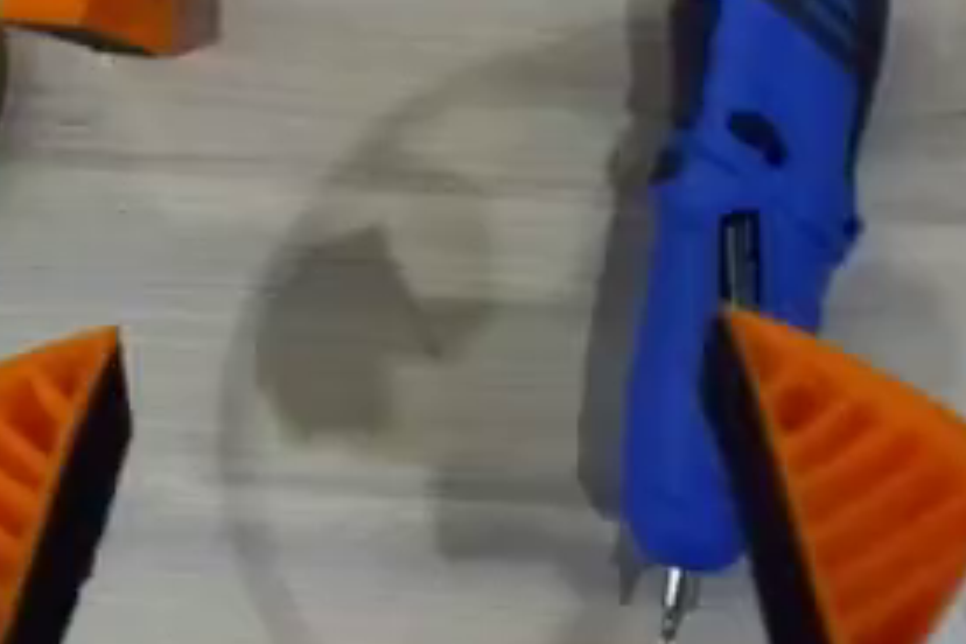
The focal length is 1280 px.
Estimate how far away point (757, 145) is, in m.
0.320
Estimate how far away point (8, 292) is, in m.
0.374
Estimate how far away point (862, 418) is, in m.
0.148
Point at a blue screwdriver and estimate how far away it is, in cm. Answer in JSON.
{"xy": [782, 26], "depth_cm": 31.8}
